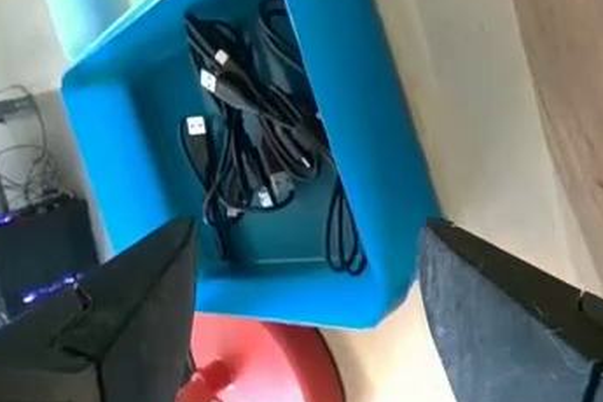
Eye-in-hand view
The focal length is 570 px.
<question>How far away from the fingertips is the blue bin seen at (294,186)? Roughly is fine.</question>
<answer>0.24 meters</answer>
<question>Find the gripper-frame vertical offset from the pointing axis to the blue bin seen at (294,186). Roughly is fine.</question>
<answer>0.08 meters down</answer>
